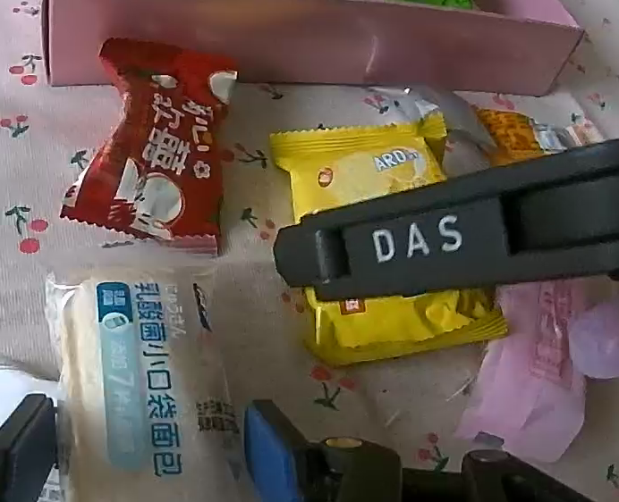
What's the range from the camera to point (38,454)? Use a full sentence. The camera sees point (38,454) at a depth of 0.12 m.
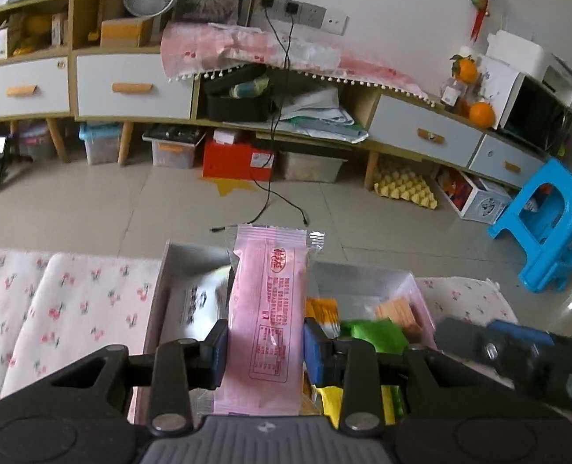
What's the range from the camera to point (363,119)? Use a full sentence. The camera sees point (363,119) at a depth of 0.99 m.
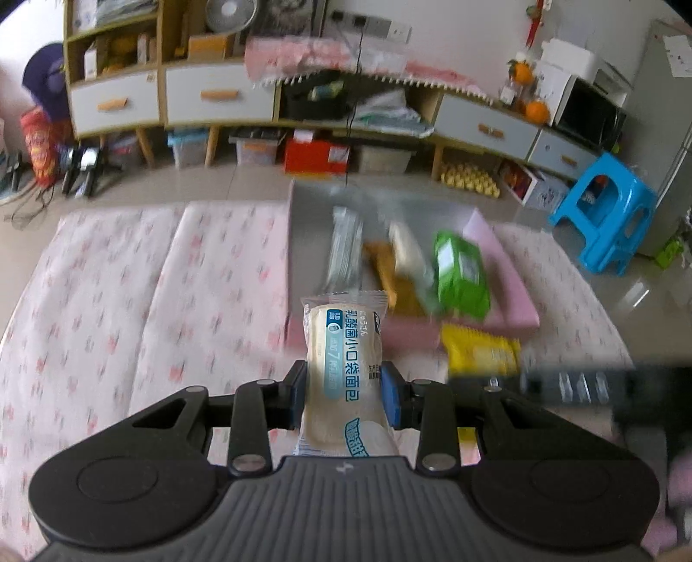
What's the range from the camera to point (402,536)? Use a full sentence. The camera sees point (402,536) at a depth of 0.04 m.
